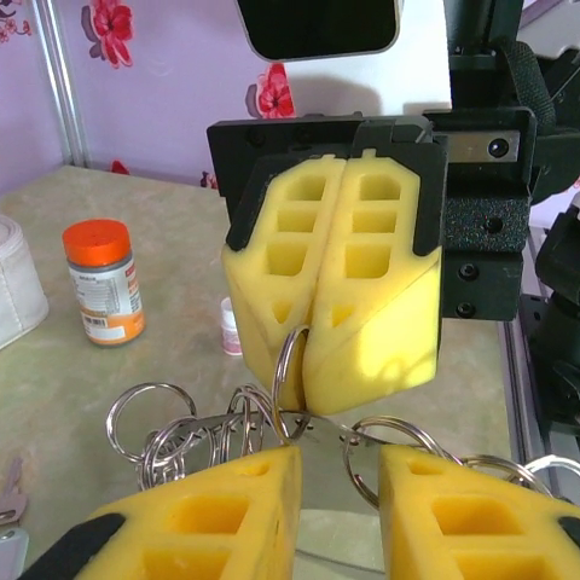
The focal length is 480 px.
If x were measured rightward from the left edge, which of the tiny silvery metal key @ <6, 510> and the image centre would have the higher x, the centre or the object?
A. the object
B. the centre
B
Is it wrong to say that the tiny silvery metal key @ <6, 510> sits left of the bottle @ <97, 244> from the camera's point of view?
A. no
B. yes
A
